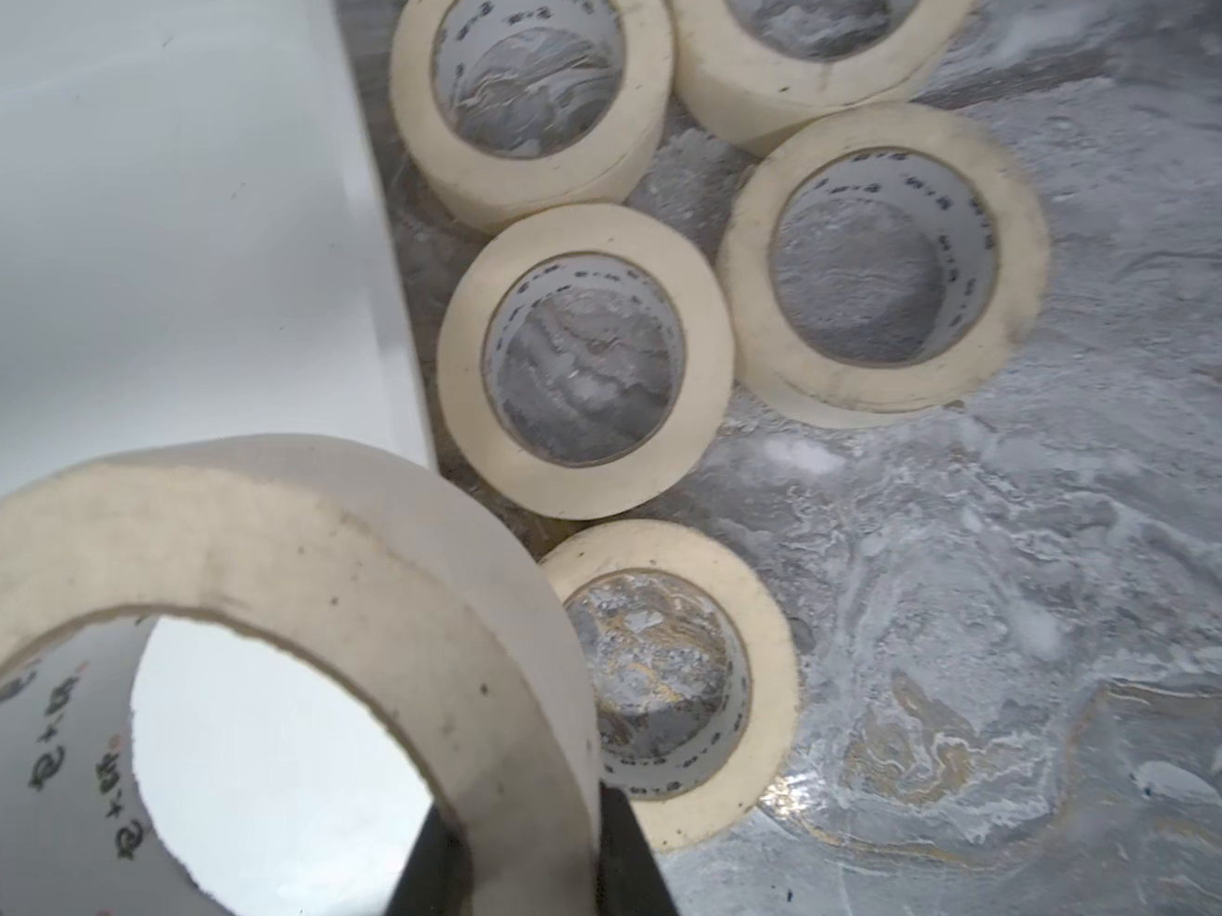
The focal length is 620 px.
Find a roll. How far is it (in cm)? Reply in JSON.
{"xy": [536, 33], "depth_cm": 29.3}
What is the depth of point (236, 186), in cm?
30.7
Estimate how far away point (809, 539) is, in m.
0.267
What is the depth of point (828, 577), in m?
0.265
